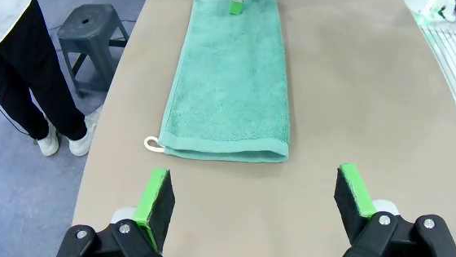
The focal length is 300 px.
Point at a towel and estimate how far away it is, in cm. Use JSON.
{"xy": [231, 80], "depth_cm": 45.3}
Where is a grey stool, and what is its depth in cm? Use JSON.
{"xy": [89, 29], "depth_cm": 120.4}
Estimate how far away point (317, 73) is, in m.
0.47
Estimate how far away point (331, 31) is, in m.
0.54
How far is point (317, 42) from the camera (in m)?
0.52
